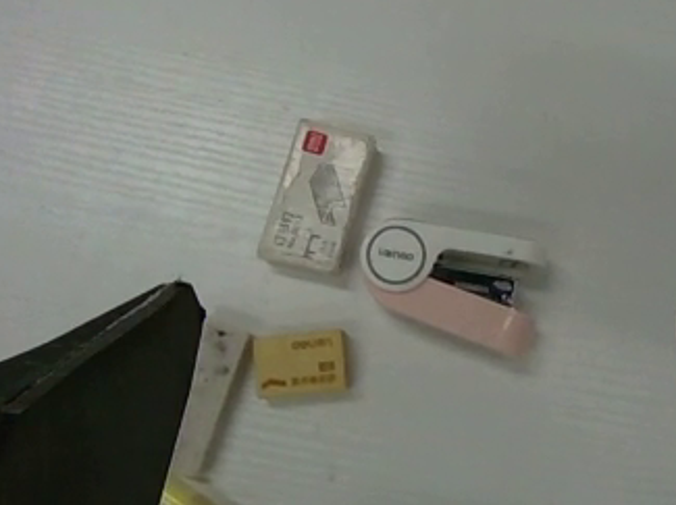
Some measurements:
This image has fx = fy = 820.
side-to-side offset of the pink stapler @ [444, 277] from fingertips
3 millimeters to the right.
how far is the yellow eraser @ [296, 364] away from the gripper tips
155 millimeters.
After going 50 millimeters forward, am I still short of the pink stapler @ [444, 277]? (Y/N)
Y.
